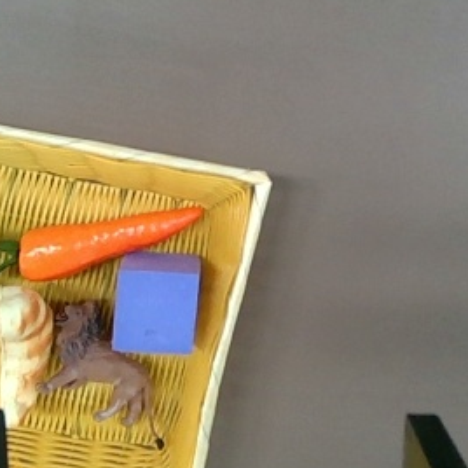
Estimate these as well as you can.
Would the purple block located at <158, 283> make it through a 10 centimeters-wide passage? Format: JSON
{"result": true}
